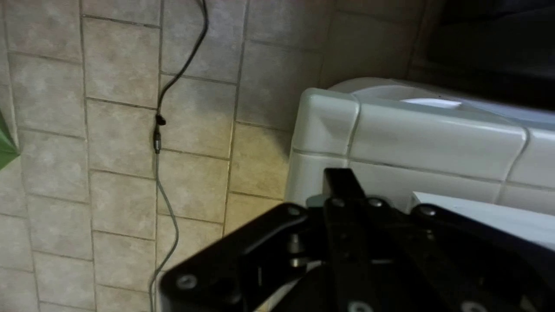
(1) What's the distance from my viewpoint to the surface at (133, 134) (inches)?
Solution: From the viewpoint of this photo, the surface at (133, 134) is 52.0 inches away.
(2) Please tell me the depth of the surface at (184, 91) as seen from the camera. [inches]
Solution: The estimated depth of the surface at (184, 91) from the camera is 48.9 inches.
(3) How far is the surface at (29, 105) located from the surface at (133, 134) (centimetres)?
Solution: The segment joining the surface at (29, 105) and the surface at (133, 134) has a length of 44.4 centimetres.
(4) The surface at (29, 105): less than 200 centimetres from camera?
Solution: yes
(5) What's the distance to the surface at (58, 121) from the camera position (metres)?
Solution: The distance between the lens and the surface at (58, 121) is 1.328 metres.
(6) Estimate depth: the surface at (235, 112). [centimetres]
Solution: The camera sees the surface at (235, 112) at a depth of 125.7 centimetres.
